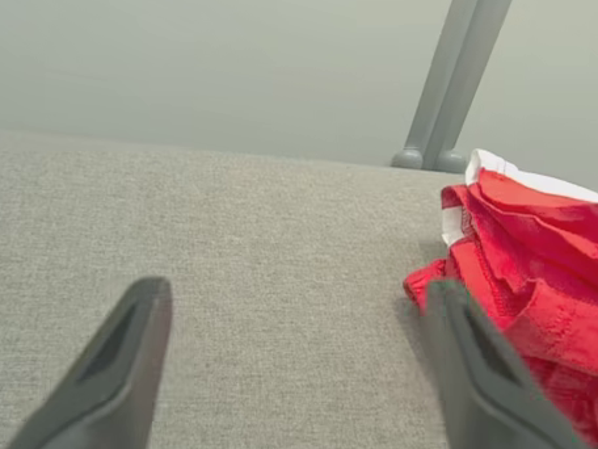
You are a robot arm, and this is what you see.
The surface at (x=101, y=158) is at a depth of 44 cm.
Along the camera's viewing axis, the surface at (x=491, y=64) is 79 cm out.
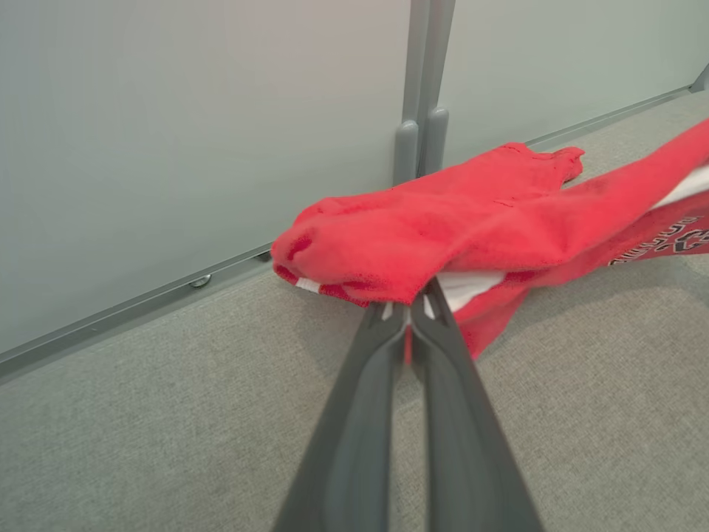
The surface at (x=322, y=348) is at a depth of 24 cm.
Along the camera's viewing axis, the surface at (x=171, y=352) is 25 cm out.
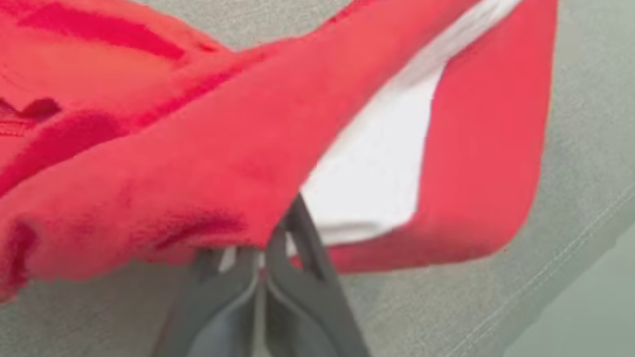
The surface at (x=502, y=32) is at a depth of 15 cm.
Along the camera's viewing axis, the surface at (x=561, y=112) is 45 cm out.
